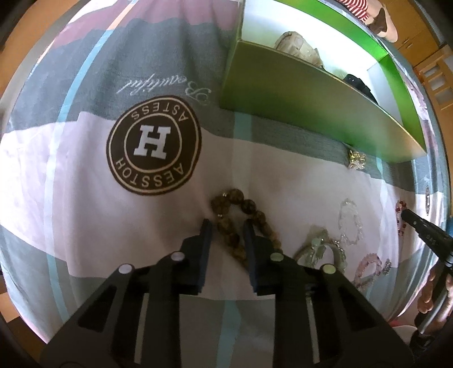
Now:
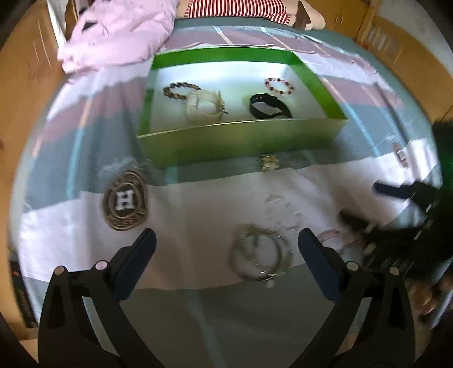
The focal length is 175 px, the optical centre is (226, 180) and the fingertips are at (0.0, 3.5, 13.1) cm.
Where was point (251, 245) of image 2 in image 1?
[315, 254]
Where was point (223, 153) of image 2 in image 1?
[313, 122]
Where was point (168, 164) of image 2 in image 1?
[240, 107]
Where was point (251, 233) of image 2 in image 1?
[323, 241]
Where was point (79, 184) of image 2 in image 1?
[82, 101]
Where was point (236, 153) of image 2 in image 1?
[324, 129]
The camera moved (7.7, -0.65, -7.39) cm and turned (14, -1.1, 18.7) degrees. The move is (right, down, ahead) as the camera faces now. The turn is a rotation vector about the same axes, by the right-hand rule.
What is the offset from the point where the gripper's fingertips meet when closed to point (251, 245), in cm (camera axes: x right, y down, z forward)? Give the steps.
Same point in image 1: (315, 254)
Lens distortion: too large to triangulate
Depth by eye ≈ 18.9 cm
Right of the camera ≈ 2.9 cm
Down from the camera ≈ 7.5 cm
Offset = (right, down, depth) - fingertips = (2.9, 7.5, 18.9) - (0.0, 3.5, 13.1) = (2.9, 4.0, 5.8) cm
Would the fingertips close on that exact spot? no
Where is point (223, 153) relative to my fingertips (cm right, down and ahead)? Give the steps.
Same point in image 1: (313, 122)
Lens distortion: too large to triangulate
Depth by eye ≈ 21.9 cm
Right of the camera = (x - centre x) × depth / focal length = (223 - 226) × 21.9 / 175 = -0.4 cm
Down from the camera = (y - centre y) × depth / focal length = (153 - 180) × 21.9 / 175 = -3.4 cm
Offset = (right, down, depth) - fingertips = (-0.4, -3.4, 21.9) - (0.0, 3.5, 13.1) = (-0.4, -6.9, 8.8) cm
Would the fingertips close on that exact spot? no
